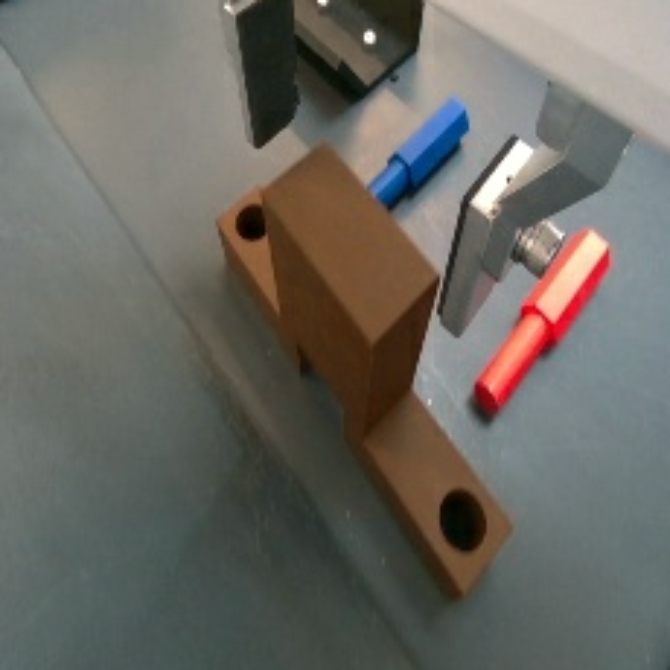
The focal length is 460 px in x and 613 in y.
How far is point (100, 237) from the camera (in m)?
0.252
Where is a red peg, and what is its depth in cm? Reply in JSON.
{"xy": [549, 310], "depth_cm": 23.4}
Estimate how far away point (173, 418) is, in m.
0.197
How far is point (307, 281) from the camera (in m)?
0.163
